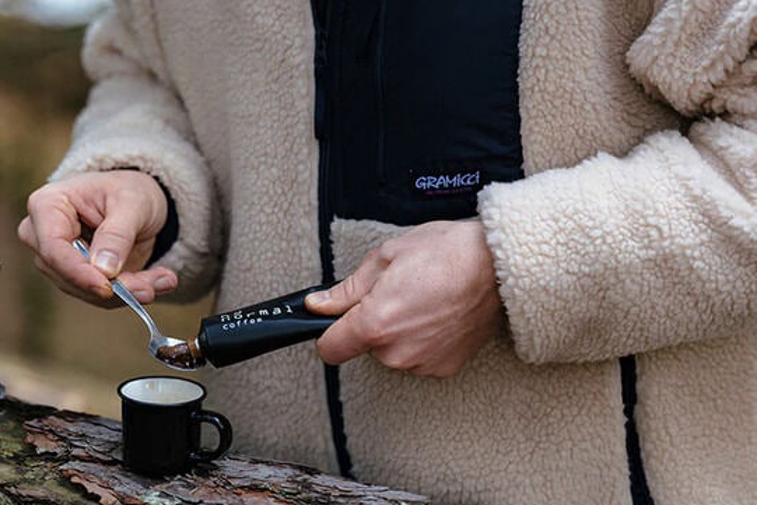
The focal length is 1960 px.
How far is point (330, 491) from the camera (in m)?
1.255
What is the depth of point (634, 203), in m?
1.169
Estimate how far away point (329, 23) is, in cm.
127.4
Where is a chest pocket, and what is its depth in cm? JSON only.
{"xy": [424, 79], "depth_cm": 124.0}
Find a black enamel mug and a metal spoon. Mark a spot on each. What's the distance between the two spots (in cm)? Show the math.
Black enamel mug: at (168, 425), depth ≈ 126.1 cm
Metal spoon: at (158, 340), depth ≈ 128.9 cm
Difference across the image ≈ 5.5 cm
Depth difference = 128.9 − 126.1 = 2.8 cm
Distance = √(difference across the image² + depth difference²) = √(5.5² + 2.8²) = 6.2 cm
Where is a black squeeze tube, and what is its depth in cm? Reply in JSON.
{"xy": [260, 328], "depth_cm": 123.8}
